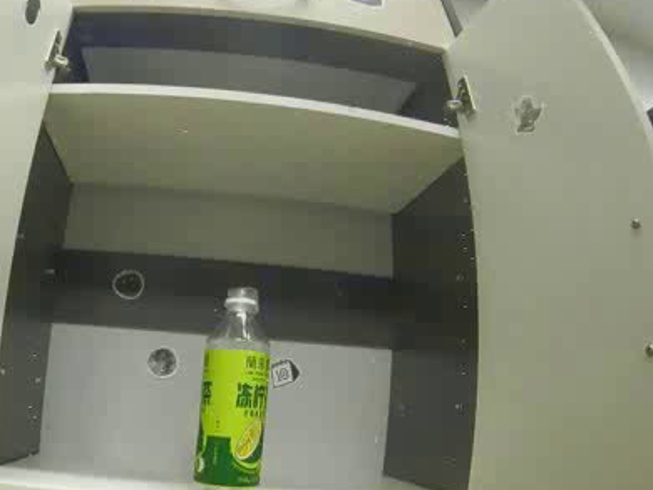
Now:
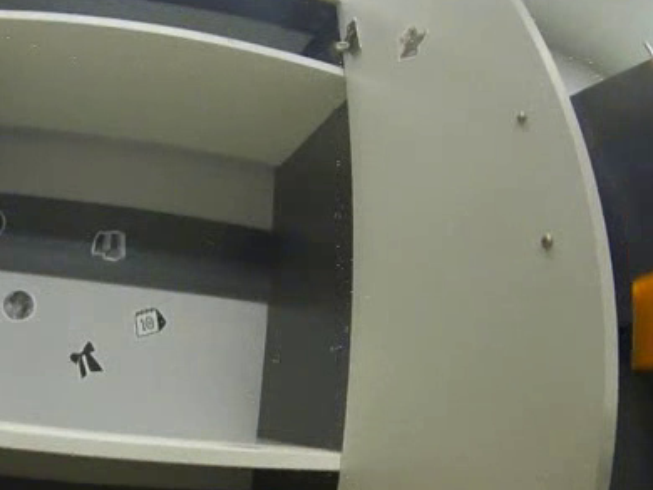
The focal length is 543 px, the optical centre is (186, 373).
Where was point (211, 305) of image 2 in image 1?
[340, 354]
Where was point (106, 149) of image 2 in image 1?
[231, 206]
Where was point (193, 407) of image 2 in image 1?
[325, 454]
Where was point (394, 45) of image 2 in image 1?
[509, 115]
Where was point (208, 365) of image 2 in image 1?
[338, 413]
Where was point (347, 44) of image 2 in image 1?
[459, 103]
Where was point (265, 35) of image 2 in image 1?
[375, 91]
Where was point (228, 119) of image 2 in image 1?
[347, 176]
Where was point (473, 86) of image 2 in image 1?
[585, 175]
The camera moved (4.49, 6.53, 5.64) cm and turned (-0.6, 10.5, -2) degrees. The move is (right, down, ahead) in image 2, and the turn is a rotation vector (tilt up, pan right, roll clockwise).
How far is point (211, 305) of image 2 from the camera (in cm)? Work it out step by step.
In image 1: (340, 354)
Lens distortion: too large to triangulate
Depth: about 68.3 cm
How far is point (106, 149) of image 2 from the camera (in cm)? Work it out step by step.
In image 1: (231, 206)
Lens distortion: too large to triangulate
Depth: about 64.8 cm
